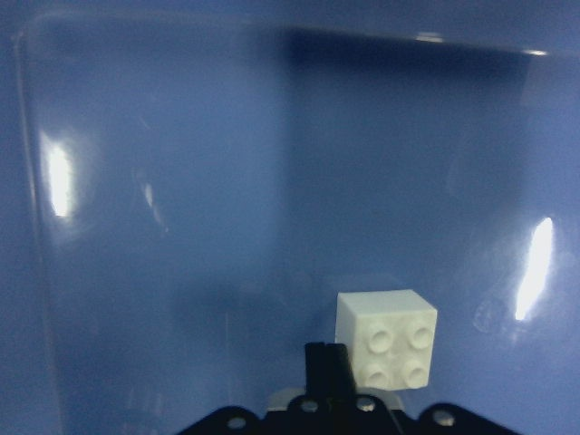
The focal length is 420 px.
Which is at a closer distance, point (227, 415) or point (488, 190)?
point (227, 415)

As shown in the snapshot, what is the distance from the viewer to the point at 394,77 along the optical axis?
149 millimetres

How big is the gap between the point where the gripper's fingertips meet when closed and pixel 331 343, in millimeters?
12

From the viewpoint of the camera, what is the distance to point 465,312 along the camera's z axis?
181 millimetres

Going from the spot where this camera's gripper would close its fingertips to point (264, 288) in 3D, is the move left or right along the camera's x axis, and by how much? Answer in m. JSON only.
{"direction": "left", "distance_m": 0.023}

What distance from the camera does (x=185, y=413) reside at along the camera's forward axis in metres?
0.163

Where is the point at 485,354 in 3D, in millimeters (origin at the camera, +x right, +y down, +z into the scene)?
(87, 61, 189)

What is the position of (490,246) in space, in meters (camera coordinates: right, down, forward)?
(0.083, 0.012, 0.176)

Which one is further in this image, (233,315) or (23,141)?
(233,315)

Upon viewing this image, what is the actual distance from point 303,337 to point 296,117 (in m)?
0.085

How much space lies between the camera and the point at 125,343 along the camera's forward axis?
5.92 inches

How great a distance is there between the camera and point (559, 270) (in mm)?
187

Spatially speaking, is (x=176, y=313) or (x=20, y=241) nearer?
(x=20, y=241)

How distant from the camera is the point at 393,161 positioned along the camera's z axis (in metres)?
0.156

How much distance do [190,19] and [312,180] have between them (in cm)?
6.5

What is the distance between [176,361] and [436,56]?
14.6 centimetres

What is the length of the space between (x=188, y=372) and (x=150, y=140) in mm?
87

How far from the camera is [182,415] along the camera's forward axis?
16.3cm

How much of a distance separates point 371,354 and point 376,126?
82mm

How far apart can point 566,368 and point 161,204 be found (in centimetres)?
20.3

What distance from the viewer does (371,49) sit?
0.144m

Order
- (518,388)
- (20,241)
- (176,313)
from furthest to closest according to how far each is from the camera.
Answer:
(518,388) > (176,313) > (20,241)

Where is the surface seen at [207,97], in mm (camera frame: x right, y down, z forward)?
(-28, -40, 136)

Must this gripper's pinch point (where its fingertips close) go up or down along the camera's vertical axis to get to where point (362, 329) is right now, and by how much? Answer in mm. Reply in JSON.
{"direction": "up", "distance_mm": 19}

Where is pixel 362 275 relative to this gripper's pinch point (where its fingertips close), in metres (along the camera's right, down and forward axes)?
(0.015, -0.035, 0.005)

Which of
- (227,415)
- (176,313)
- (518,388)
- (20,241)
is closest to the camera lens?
(227,415)

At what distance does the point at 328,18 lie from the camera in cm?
13.5
